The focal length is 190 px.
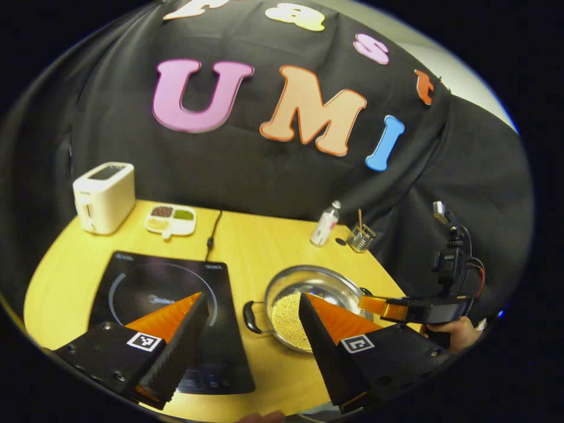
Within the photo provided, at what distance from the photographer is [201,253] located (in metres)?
0.442

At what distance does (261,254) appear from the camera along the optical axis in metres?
0.522

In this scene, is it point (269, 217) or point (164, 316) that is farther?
point (269, 217)

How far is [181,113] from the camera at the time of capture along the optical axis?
1.450 ft

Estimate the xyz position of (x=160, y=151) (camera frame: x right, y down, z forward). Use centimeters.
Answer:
(-39.3, -23.1, 49.4)

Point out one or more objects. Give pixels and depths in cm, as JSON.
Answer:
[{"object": "induction cooktop", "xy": [155, 294], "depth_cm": 24.4}]

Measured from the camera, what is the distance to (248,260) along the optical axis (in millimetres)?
482

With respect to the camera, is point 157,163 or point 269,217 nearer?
point 157,163

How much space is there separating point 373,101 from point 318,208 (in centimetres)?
55.7

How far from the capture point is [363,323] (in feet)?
0.304

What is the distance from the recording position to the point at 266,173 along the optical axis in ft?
2.074

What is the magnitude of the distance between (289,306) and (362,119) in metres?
0.710

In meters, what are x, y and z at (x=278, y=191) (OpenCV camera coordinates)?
(-0.011, -0.082, 0.688)

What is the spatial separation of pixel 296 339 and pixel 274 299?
107 millimetres

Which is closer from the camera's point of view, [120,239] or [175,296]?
[175,296]

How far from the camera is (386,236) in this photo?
0.923 metres

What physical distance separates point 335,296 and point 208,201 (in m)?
0.544

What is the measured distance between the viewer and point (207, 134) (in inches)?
19.95
